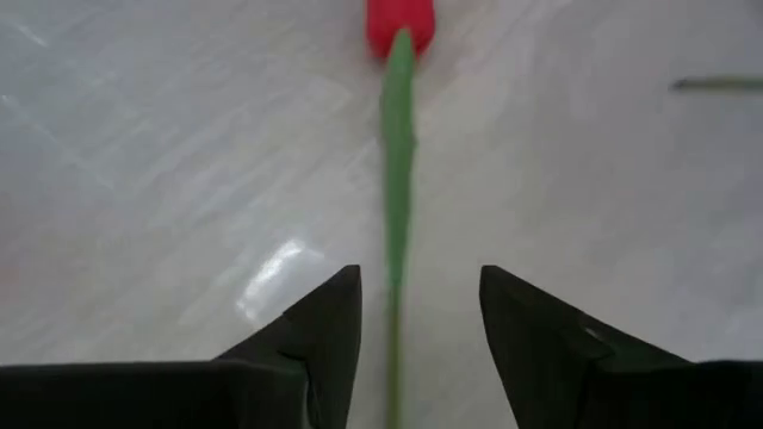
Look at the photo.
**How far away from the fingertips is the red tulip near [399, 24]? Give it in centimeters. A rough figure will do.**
12

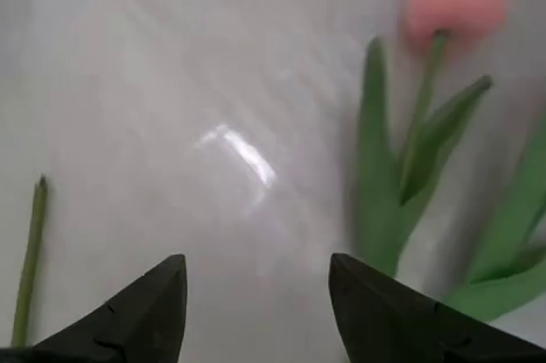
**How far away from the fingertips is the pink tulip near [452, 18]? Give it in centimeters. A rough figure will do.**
12

